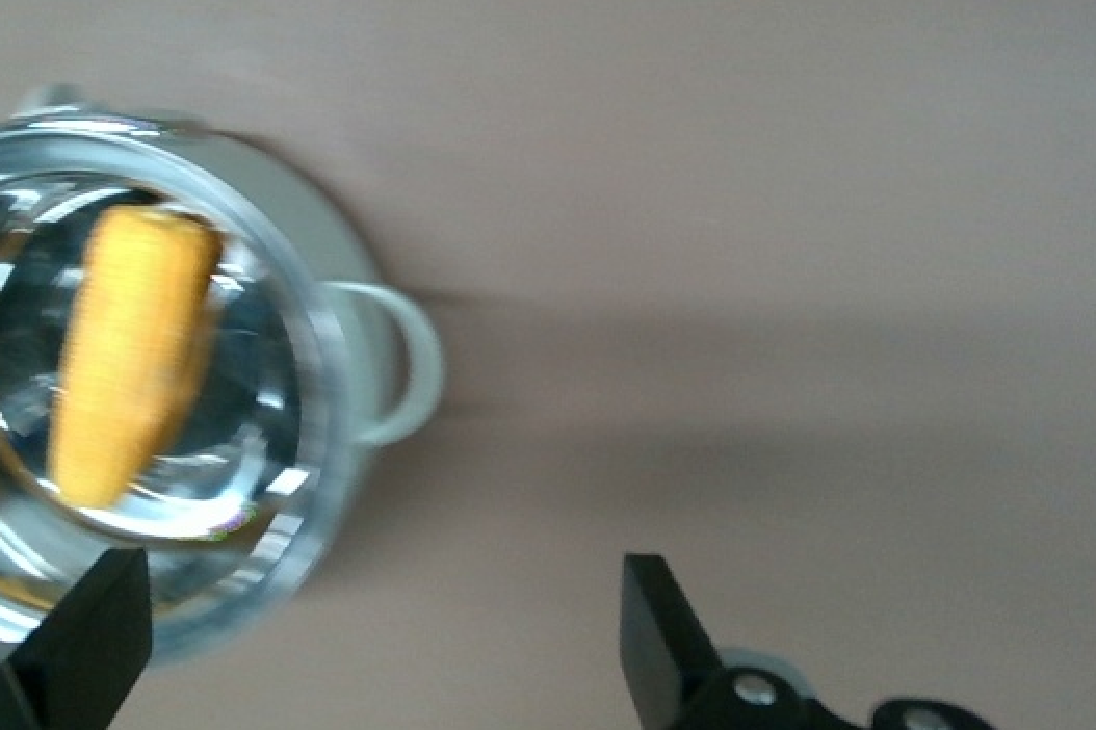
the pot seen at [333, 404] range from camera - 328 millimetres
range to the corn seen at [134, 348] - 368 millimetres
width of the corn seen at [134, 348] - 66 millimetres
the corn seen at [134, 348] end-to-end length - 147 millimetres
